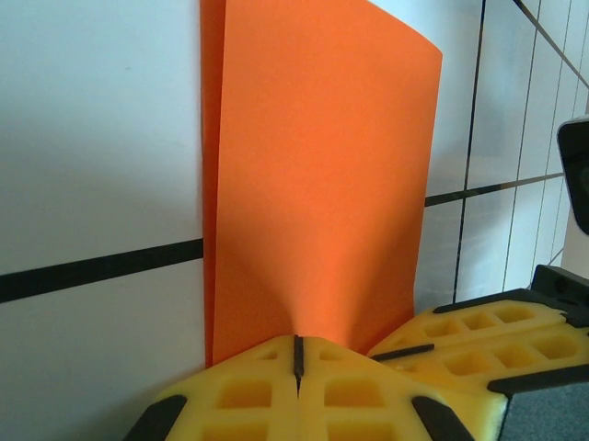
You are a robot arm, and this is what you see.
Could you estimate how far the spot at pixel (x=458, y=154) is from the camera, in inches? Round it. The camera is 6in from the spot at pixel (x=458, y=154).
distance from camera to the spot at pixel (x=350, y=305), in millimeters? The camera is 105mm from the spot at pixel (x=350, y=305).
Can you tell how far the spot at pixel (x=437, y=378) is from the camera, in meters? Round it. 0.10m from the camera.
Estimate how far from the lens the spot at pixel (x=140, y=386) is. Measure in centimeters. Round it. I'd estimate 6cm.
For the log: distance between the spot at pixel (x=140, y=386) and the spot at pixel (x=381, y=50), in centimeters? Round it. Estimated: 10cm.
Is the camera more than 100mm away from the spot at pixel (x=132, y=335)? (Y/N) N
